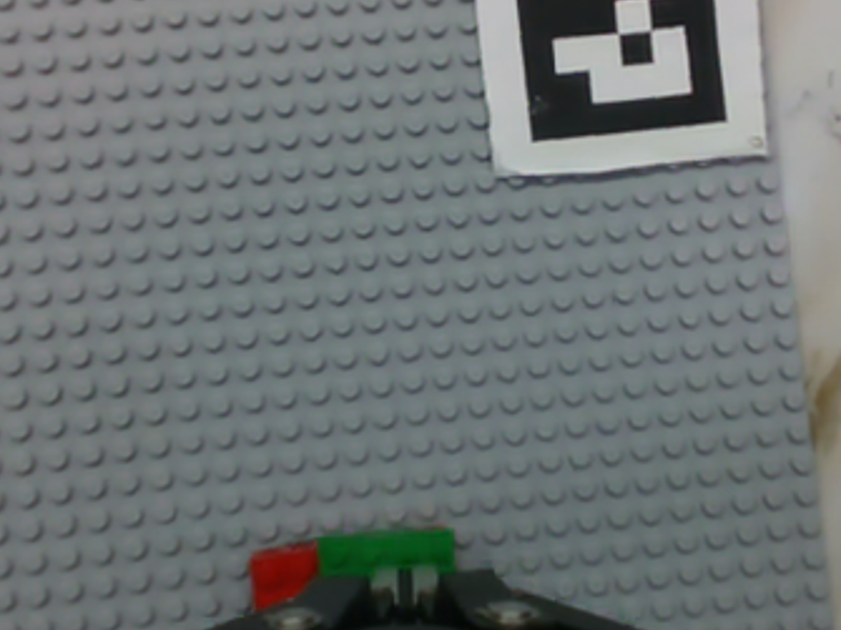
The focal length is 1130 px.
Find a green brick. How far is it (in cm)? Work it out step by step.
Location: (355, 553)
Endpoints: (320, 557), (453, 549)
Apparent size = √((453 - 320)² + (557 - 549)²) = 133 px
Real size ≈ 3.2 cm
Depth = focal length · real size / apparent size = 1130 · 3.2 / 133 = 27.2 cm
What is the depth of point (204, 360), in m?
0.278
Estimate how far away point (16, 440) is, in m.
0.273
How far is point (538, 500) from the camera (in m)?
0.285
